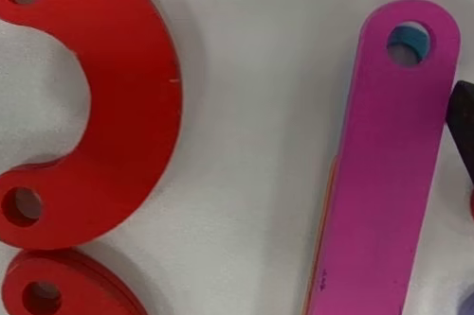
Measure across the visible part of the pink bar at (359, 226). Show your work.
True span ≈ 2.1 cm
Opposite edges: (323, 219), (418, 239)
Span in pixels = sqrt((418 - 323)^2 + (239 - 219)^2) = 97 px
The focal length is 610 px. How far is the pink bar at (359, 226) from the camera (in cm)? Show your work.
Depth = focal length * true span / span in pixels = 610 * 2.1 / 97 = 13.2 cm
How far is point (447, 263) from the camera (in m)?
0.143
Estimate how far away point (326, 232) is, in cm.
13.7
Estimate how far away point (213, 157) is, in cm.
14.3
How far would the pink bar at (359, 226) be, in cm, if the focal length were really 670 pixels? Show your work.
Depth = focal length * true span / span in pixels = 670 * 2.1 / 97 = 14.5 cm
